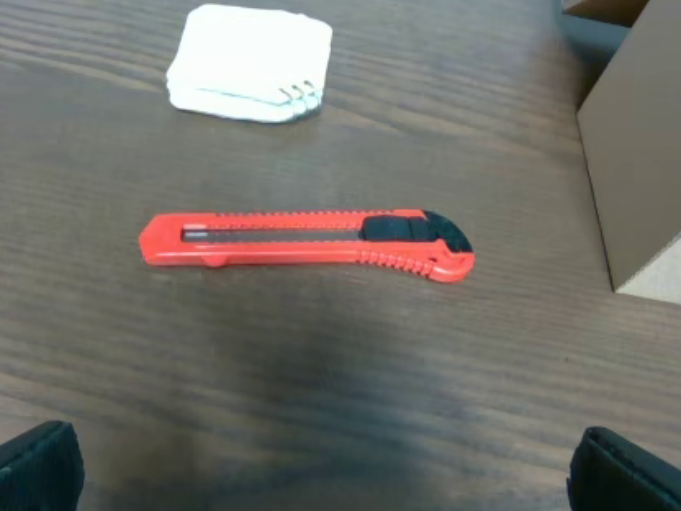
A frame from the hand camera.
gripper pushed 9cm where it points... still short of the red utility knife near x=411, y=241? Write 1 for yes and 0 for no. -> 1
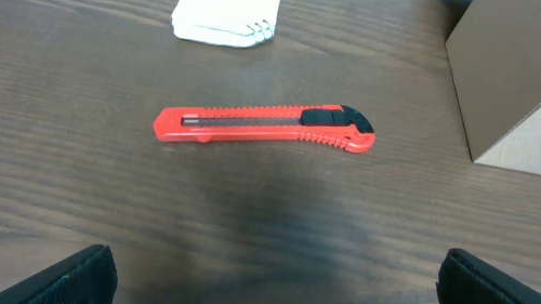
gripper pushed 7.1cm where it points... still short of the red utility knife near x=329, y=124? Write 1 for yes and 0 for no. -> 1
